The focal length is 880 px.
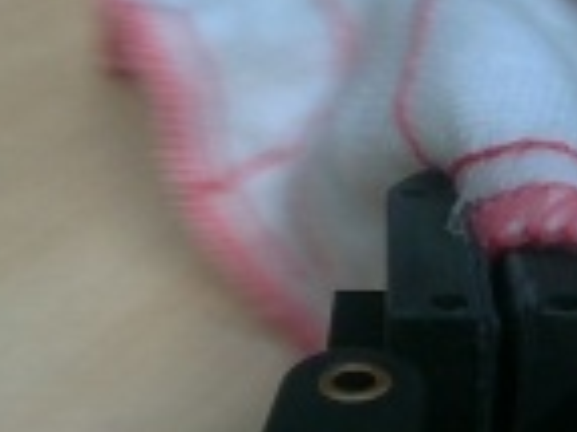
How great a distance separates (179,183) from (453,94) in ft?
0.318

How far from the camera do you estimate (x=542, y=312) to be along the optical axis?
0.240 feet

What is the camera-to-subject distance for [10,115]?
0.742ft

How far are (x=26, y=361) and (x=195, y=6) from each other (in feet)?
0.319

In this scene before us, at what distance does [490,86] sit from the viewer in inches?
4.43

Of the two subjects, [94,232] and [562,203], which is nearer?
[562,203]

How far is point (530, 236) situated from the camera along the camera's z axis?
8.9cm

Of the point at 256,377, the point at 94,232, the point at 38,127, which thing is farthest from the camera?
the point at 38,127

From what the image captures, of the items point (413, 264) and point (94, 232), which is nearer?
point (413, 264)

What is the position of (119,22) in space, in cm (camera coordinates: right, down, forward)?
(-4.3, -5.0, 23.2)

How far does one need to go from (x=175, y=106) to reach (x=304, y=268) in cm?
5.4

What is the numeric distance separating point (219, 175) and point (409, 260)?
11.5 cm

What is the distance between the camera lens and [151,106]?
0.736 feet

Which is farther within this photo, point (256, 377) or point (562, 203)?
point (256, 377)

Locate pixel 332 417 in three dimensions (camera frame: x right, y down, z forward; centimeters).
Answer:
(0.3, 1.5, 6.6)

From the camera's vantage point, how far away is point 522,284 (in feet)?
0.261

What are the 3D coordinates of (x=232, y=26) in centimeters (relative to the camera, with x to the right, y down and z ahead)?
(-1.3, -4.7, 22.0)

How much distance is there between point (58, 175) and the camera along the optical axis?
0.213 m

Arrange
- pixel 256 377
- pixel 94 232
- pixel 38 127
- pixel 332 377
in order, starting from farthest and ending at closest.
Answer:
pixel 38 127 > pixel 94 232 > pixel 256 377 > pixel 332 377

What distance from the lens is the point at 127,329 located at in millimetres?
188

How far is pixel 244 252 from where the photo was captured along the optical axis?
0.615 feet

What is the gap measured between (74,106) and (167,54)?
28mm

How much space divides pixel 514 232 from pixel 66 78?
0.167 meters
